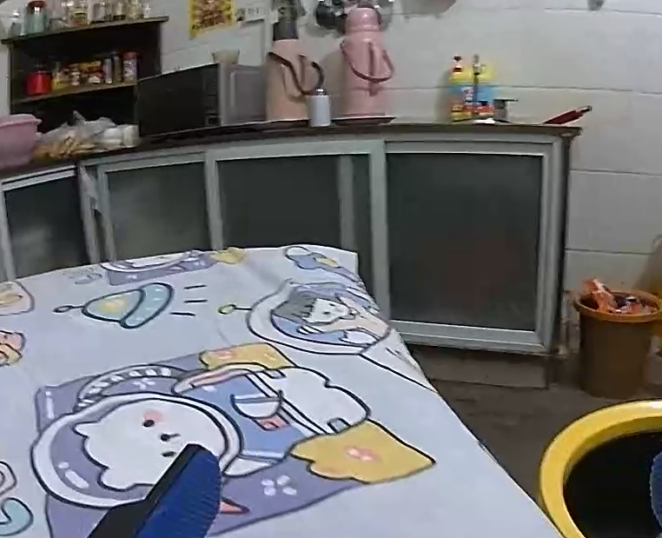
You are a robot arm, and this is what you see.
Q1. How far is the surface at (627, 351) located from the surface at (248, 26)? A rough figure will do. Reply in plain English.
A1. I'd say 194 cm.

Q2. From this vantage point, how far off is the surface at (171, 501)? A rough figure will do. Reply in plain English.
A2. Estimated at 9 cm.

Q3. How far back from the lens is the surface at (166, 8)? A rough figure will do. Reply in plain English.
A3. Estimated at 230 cm.

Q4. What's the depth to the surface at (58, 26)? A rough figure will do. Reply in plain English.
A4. I'd say 218 cm.

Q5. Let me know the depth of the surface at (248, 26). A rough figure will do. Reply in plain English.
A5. Somewhere near 214 cm.

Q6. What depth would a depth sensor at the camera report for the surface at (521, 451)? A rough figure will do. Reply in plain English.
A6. Approximately 115 cm.

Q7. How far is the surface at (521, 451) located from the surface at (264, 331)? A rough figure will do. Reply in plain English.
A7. My estimate is 87 cm.

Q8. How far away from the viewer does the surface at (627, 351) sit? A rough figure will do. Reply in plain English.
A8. I'd estimate 128 cm.

